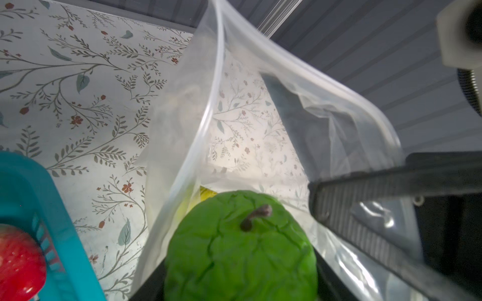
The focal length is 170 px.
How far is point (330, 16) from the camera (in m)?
0.476
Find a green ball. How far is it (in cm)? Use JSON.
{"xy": [225, 264], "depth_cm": 5.9}
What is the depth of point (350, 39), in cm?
45.7
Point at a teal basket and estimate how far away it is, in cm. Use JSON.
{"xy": [56, 232], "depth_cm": 13.1}
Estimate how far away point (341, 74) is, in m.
0.489
